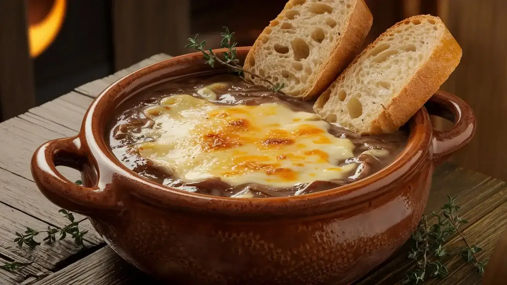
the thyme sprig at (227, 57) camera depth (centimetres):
49
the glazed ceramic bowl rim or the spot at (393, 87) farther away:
spot at (393, 87)
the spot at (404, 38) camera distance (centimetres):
46
